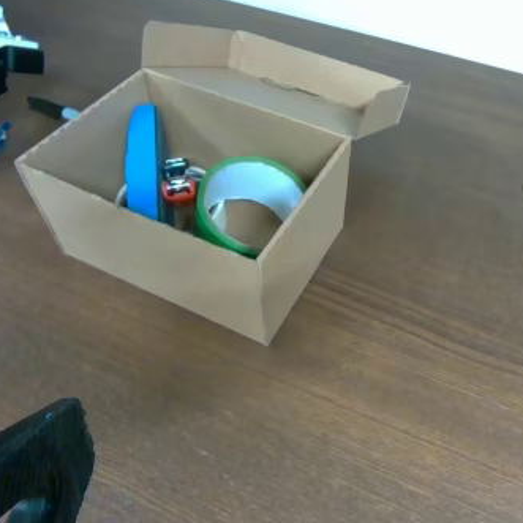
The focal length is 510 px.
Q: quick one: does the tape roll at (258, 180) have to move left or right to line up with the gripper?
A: right
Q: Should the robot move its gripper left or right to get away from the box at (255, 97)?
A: right
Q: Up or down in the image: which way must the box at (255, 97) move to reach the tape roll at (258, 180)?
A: down
